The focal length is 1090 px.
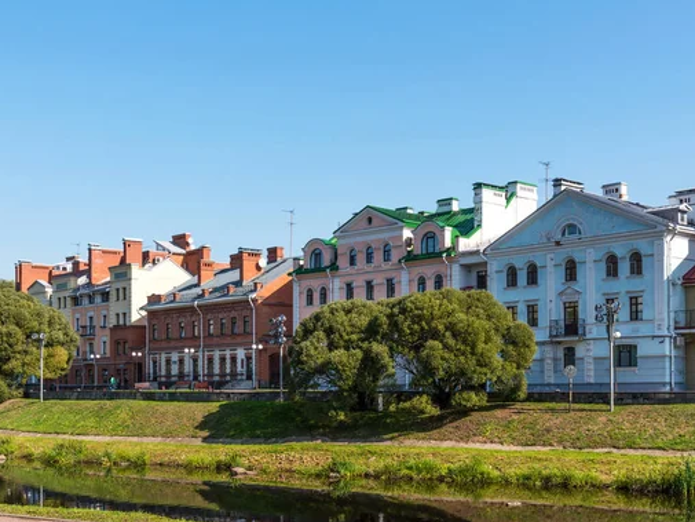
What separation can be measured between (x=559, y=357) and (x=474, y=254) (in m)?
8.37

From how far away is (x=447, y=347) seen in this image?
4841cm

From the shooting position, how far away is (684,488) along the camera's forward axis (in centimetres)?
3554

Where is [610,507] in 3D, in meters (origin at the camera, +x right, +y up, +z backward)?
(8.23, -7.72, -34.13)

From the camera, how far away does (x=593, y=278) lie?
187 feet

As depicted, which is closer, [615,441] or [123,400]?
[615,441]

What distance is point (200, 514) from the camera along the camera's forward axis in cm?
3482

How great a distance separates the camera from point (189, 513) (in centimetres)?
3507

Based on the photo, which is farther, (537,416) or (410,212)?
(410,212)

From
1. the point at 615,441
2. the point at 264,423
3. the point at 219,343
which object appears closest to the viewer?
the point at 615,441

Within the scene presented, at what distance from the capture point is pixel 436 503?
36.3 m

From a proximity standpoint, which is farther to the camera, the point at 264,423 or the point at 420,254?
the point at 420,254

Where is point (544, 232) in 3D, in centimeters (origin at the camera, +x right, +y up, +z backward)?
(1077, 158, -5962)

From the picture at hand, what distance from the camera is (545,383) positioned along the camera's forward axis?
58.4 m

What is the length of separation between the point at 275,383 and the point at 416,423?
2561 cm

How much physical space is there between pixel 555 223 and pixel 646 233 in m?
5.75

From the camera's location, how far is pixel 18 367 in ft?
238

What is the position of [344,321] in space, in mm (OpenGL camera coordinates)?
(-131, -2888, -51932)

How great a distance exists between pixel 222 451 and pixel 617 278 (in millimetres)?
22247

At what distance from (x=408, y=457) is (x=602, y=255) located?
64.0 feet

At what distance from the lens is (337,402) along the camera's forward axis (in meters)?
50.7

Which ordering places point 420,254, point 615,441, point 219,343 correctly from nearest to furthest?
point 615,441, point 420,254, point 219,343

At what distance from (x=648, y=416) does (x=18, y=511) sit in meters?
25.0
